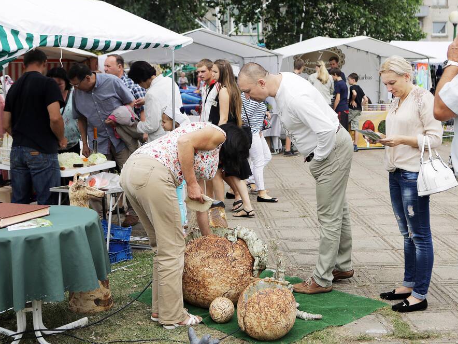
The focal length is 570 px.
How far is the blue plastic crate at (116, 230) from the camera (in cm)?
544.9
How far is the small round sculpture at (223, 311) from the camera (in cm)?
395.7
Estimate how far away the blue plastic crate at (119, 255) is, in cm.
542.2
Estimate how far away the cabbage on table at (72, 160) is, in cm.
576.6
